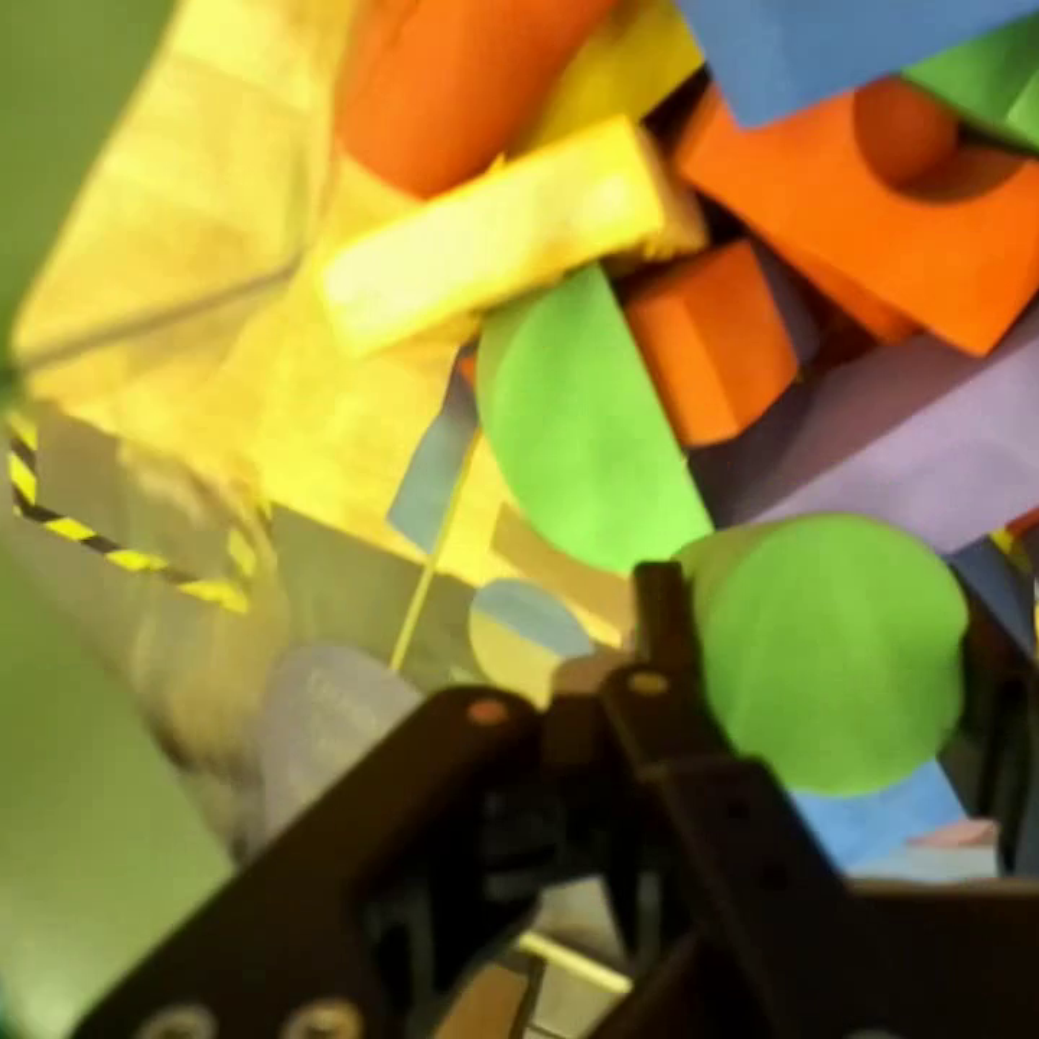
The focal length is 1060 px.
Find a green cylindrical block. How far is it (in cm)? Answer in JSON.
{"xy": [836, 665], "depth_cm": 14.1}
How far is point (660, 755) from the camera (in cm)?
10.9
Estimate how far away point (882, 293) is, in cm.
21.6
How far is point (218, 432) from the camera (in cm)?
43.5
